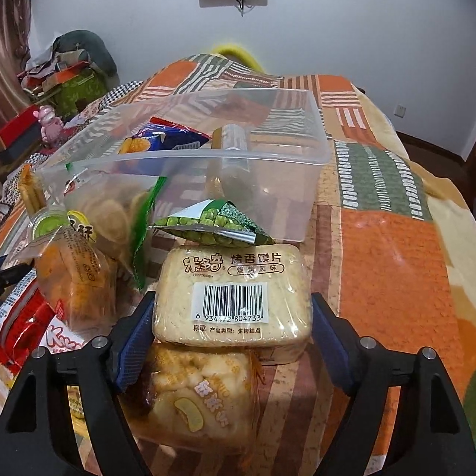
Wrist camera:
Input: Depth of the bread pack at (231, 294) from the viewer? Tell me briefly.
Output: Along the camera's viewing axis, the bread pack at (231, 294) is 103 mm out.
